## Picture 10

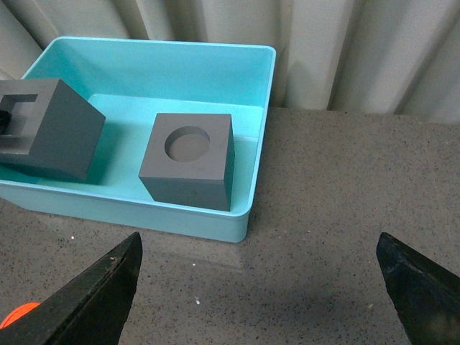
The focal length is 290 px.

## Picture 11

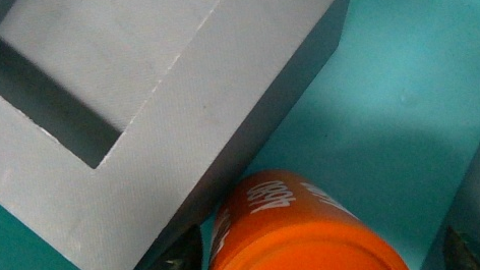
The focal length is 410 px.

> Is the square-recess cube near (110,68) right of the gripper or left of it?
left
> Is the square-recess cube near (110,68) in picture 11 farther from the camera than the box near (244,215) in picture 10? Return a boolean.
False
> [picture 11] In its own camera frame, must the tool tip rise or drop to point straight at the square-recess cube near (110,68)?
up
